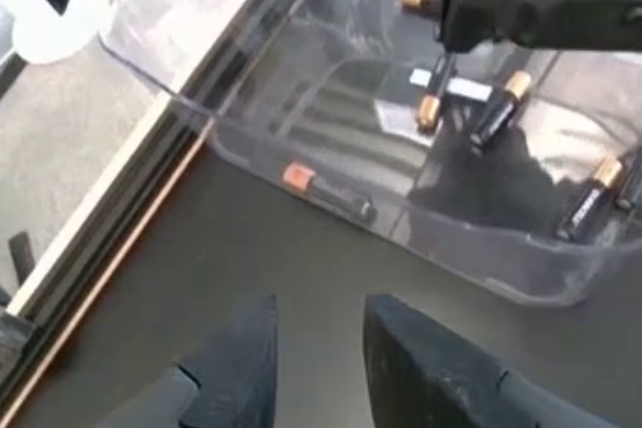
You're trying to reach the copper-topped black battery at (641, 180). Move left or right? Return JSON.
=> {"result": "right"}
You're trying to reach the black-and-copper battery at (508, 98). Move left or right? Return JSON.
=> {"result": "right"}
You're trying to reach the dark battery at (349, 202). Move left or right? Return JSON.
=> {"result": "right"}
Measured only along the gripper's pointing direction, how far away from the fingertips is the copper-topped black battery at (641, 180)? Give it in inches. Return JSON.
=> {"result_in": 7}
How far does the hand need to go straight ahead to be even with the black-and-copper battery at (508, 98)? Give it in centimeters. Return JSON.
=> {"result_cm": 22}
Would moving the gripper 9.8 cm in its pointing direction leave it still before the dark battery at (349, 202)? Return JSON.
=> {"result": true}
